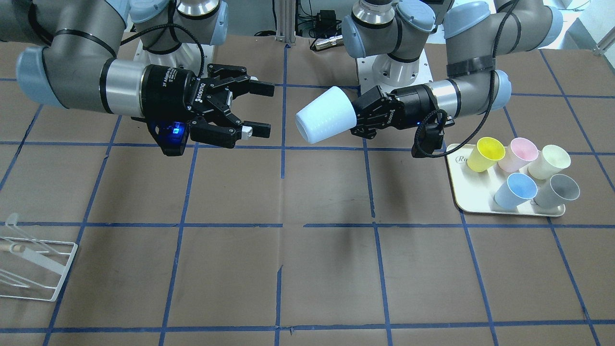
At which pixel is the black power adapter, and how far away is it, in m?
(325, 22), 2.264 m
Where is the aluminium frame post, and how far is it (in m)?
(285, 9), 1.092 m
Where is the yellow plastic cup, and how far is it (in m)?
(484, 155), 0.899 m
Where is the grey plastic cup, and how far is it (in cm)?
(560, 189), 89.0 cm
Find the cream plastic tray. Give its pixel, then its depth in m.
(473, 192), 0.916 m
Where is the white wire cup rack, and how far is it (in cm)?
(35, 269), 76.6 cm
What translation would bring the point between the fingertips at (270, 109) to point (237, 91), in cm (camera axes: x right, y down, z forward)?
-5.3, -3.1, 1.5
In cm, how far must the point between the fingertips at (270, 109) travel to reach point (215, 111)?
8.1
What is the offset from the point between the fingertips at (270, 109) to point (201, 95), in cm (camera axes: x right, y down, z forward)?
-9.5, -1.4, -2.8
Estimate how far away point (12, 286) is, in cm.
74.3
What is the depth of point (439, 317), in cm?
76.0
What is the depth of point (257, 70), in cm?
112.1
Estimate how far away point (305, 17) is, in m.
2.288
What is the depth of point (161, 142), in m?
0.510
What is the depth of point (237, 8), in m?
2.325
